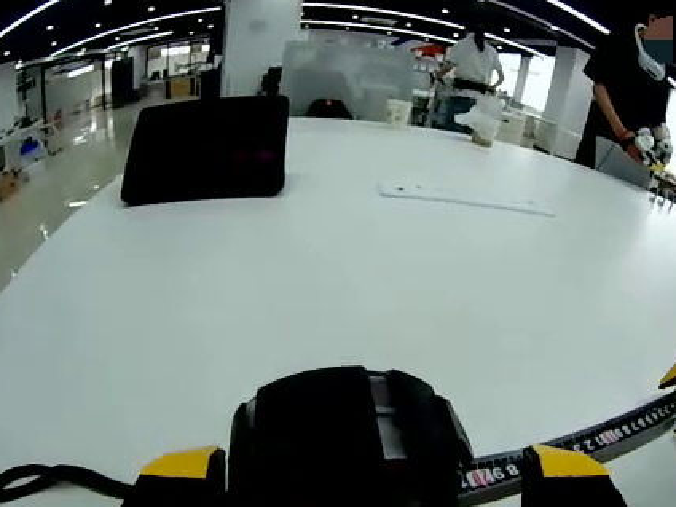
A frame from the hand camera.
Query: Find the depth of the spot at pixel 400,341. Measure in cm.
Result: Approximately 23.0 cm
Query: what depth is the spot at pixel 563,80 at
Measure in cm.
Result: Approximately 444.0 cm
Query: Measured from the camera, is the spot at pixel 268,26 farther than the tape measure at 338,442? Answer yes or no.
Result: Yes
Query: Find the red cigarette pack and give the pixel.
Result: No red cigarette pack visible
